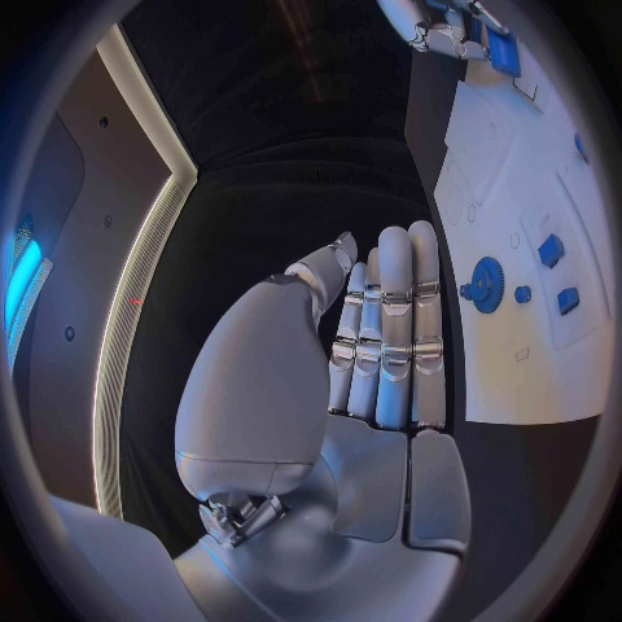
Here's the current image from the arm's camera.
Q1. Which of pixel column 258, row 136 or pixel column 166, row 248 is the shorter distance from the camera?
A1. pixel column 258, row 136

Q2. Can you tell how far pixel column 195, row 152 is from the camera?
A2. 117.0 cm

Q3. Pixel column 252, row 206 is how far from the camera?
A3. 83.7 cm

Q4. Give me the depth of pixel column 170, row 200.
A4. 111.6 cm

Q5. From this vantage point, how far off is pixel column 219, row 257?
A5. 81.8 cm

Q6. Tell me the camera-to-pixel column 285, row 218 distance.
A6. 74.1 cm

